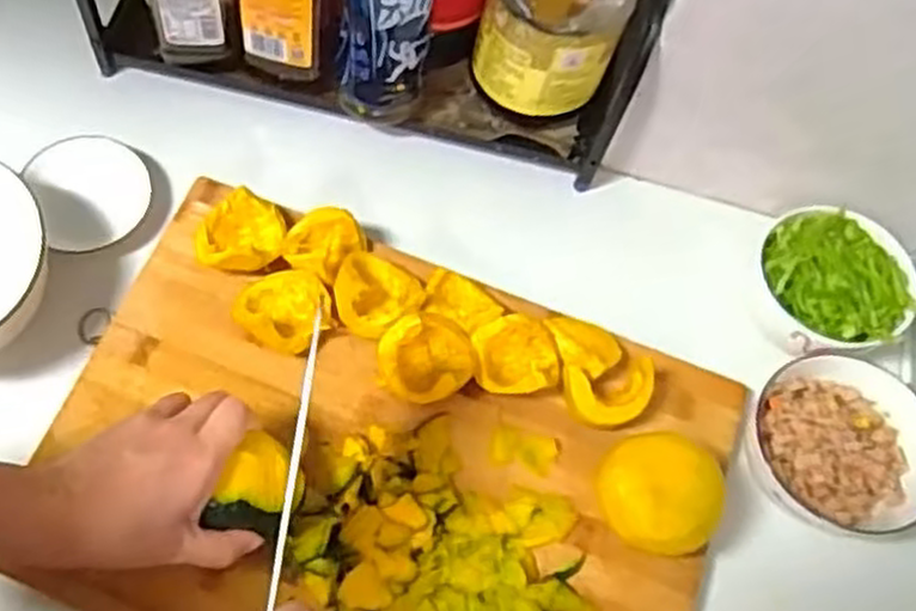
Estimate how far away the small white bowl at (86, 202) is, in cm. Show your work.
Edges: (23, 181), (153, 181)
True span ≈ 9.6 cm
Span in pixels = 153 − 23 = 130 px
Focal length ≈ 880 px
Depth = focal length × true span / span in pixels = 880 × 9.6 / 130 = 65.0 cm
